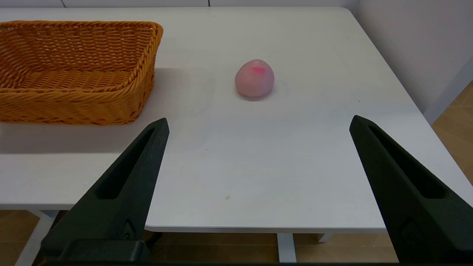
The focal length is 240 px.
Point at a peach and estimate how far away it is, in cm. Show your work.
Location: (254, 78)
Endpoints: (234, 79), (274, 79)
Size in the image = 274 - 234 = 40 px
Actual size ≈ 6.2 cm
Depth = focal length × actual size / size in the image = 240 × 6.2 / 40 = 37.2 cm
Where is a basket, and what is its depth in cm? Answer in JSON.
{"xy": [74, 70], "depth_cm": 43.1}
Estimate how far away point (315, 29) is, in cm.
54.9
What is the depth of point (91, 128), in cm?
34.5
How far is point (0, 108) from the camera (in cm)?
31.1
